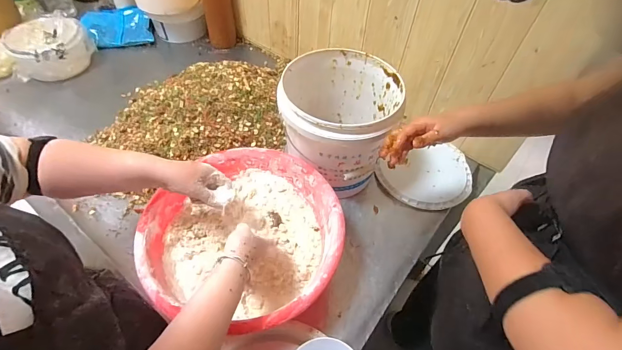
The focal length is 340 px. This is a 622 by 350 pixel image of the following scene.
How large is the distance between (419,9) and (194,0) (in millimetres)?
767

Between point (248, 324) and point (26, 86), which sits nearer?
point (248, 324)

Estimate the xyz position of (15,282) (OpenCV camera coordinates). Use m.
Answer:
(-0.316, 0.115, 0.360)

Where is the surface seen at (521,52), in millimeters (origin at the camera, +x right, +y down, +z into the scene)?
(434, -252, 695)

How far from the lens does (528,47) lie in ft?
2.228

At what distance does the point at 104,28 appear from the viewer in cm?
115.4

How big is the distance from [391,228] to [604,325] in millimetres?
527

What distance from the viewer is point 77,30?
3.389ft

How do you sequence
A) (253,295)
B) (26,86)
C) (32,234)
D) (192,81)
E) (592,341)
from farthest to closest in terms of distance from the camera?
(26,86), (192,81), (253,295), (32,234), (592,341)

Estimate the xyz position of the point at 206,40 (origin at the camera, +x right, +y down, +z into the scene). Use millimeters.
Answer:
(-373, -482, 1206)

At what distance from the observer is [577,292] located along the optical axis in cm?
29.3

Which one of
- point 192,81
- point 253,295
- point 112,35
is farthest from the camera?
point 112,35

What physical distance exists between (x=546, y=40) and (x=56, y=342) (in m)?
0.885

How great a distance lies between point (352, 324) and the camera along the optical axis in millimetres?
652

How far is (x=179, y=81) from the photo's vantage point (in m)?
0.915

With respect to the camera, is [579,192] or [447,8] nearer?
[579,192]

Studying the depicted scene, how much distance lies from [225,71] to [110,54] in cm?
50.4

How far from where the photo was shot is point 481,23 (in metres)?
0.711

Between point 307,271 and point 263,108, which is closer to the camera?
point 307,271

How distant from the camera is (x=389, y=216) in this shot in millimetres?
807

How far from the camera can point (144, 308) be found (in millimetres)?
565

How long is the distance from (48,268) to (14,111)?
2.715 feet

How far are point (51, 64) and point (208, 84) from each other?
0.505m
